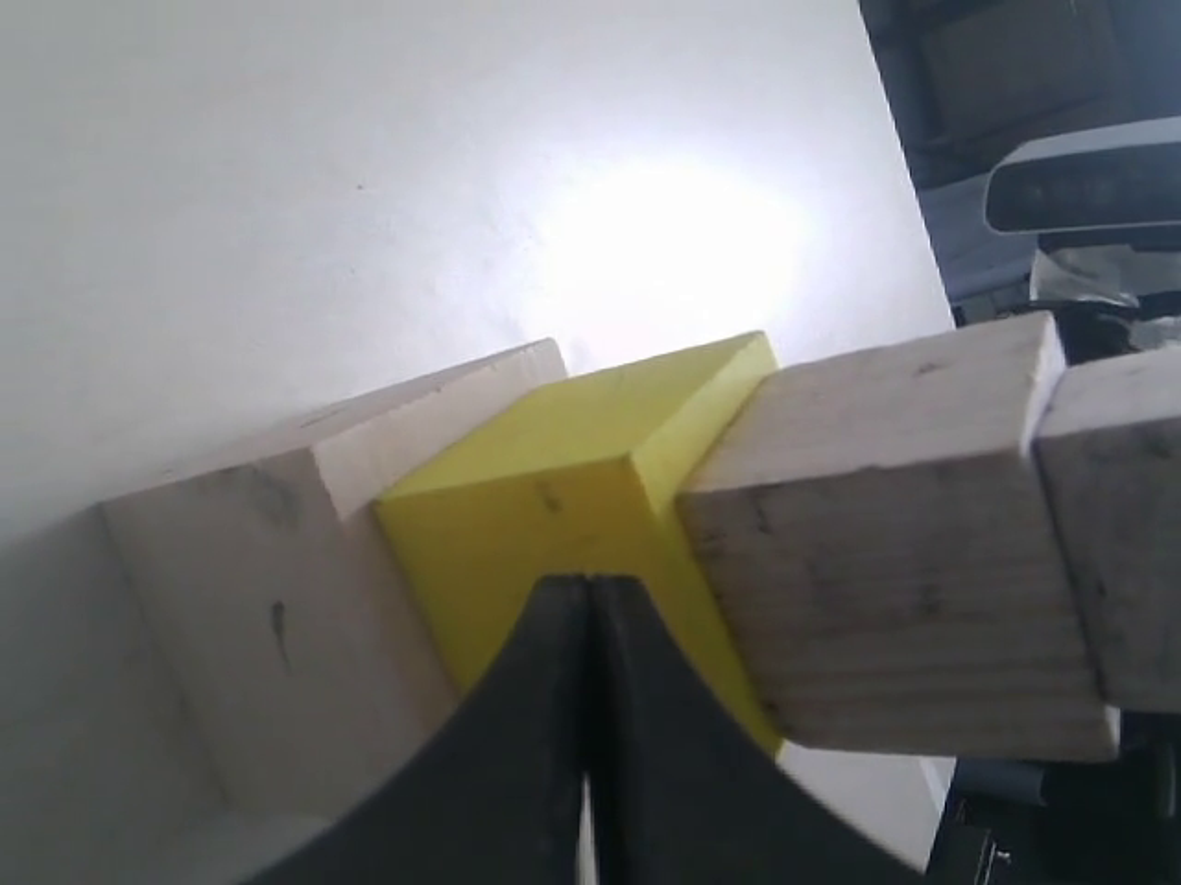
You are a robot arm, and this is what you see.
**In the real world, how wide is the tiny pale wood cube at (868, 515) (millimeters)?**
Roughly 48 mm

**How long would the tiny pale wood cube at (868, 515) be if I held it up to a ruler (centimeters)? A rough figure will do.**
Roughly 7 cm

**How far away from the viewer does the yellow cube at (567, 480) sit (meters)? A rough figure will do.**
Roughly 0.15 m

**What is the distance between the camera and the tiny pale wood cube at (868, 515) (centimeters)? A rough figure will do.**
Roughly 12 cm

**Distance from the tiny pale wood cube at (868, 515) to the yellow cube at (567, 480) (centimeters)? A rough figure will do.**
Roughly 5 cm

